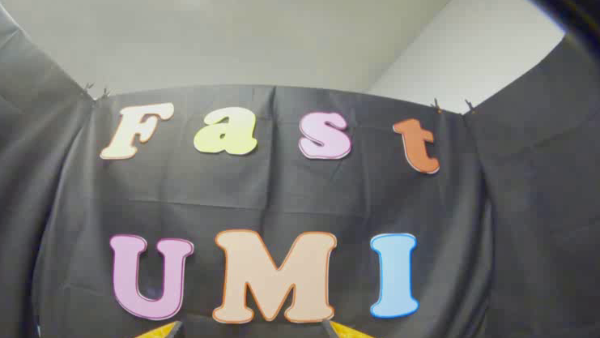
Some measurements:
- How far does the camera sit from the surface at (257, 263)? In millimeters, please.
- Roughly 634 mm from the viewpoint.
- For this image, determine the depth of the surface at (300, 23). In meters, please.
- Estimated at 1.662 m.
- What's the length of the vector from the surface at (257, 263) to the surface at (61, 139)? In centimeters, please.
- Roughly 94.2 cm in a straight line.
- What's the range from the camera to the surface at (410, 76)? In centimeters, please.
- About 168.1 cm.
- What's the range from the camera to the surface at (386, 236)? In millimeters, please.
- Depth: 704 mm.
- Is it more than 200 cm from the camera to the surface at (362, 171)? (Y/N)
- N
